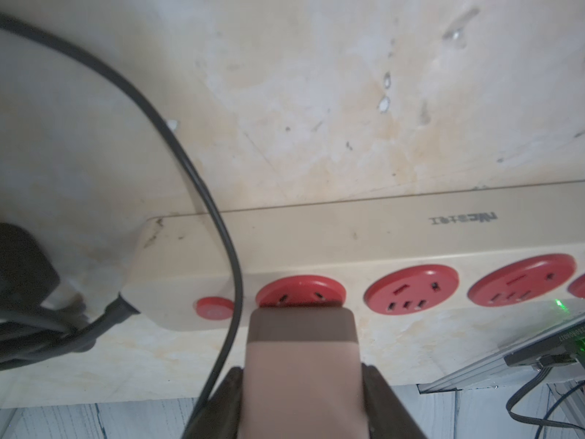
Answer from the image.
camera-to-red socket at pixel (x=301, y=286) distance: 8.3 centimeters
distance from camera to point (x=339, y=90): 6.8 centimeters
the tan plug at pixel (x=301, y=342) to the red socket at pixel (x=301, y=286) straight line: 1.7 centimeters
point (x=546, y=338) z-depth: 24.7 centimeters
